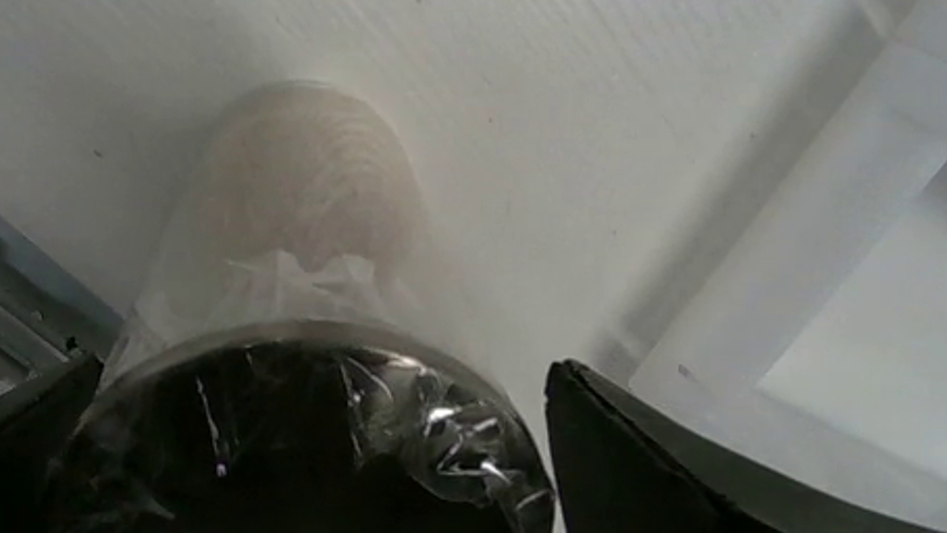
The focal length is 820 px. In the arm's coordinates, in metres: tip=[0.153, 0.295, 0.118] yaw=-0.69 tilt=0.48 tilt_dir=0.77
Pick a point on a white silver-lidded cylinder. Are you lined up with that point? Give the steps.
White silver-lidded cylinder: at (300, 502)
Where the gripper would land: (328, 375)
Gap right in the image ≈ -0.004 m
Gap up in the image ≈ 0.011 m, after correcting for the viewing angle (in raw pixels, the point is below the landing spot)
Image right, in the arm's axes = (cos(yaw), sin(yaw)) = (cos(-0.69), sin(-0.69)) = (0.771, -0.637)
Image up, in the arm's axes = (-sin(yaw), cos(yaw)) = (0.637, 0.771)
Move = gap right * image right + gap up * image up = -0.004 * (0.771, -0.637) + 0.011 * (0.637, 0.771) = (0.004, 0.011) m
Goal = tip + move = (0.153, 0.295) + (0.004, 0.011) = (0.157, 0.306) m
Distance to move = sqrt(0.004^2 + 0.011^2) = 0.012 m
Lined up (within 0.02 m)? 0.012 < 0.02, so yes
